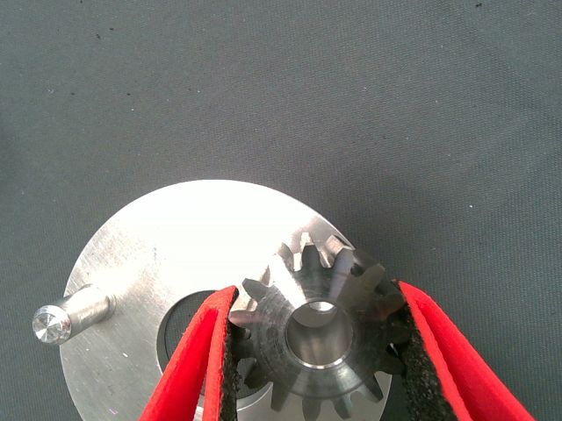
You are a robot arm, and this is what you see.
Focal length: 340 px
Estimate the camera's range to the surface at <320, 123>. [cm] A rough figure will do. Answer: 13 cm
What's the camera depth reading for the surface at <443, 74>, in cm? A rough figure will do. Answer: 12 cm
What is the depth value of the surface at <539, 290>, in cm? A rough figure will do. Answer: 13 cm
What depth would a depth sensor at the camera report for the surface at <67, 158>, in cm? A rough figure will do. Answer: 14 cm
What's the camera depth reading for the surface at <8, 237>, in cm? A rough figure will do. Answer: 14 cm
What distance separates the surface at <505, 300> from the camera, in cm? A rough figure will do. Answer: 13 cm
